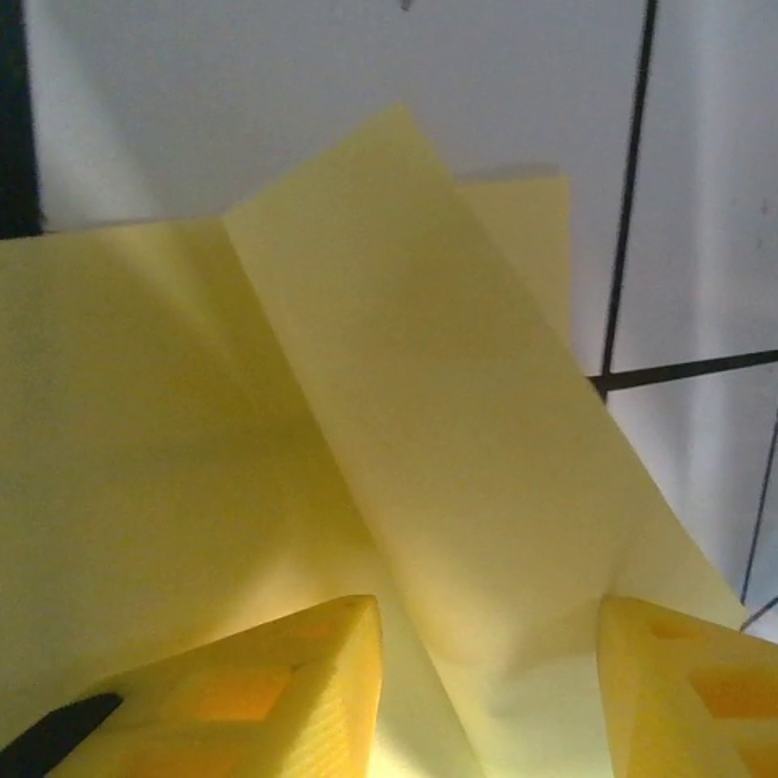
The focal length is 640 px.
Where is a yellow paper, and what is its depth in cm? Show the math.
Position in the image: (503, 493)
Opposite edges: (285, 179), (594, 659)
Apparent size = √((594 - 285)² + (659 - 179)²) = 571 px
Actual size ≈ 8.0 cm
Depth = focal length × actual size / apparent size = 640 × 8.0 / 571 = 9.0 cm
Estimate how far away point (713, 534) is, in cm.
19.2
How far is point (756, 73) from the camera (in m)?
0.148
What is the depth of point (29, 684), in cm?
7.1
